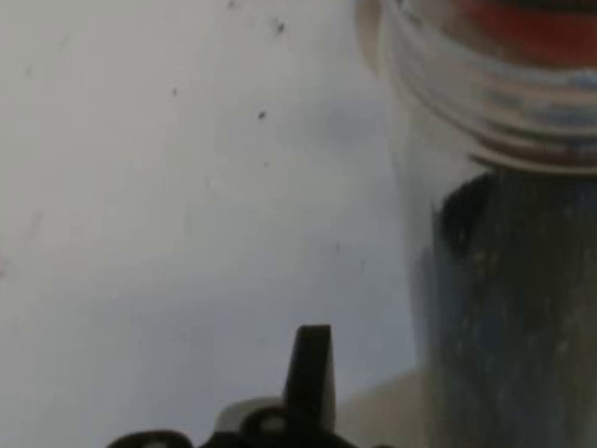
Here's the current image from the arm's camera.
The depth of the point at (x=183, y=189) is 35.9 cm.
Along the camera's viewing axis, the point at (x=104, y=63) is 40.9 cm out.
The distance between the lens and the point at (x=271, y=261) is 33.1 cm.
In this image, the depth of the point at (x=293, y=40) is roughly 39.7 cm.
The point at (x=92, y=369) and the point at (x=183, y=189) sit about 7.8 cm from each other.
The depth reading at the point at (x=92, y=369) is 31.9 cm.
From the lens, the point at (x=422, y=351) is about 28.7 cm away.
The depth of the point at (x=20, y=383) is 32.2 cm.
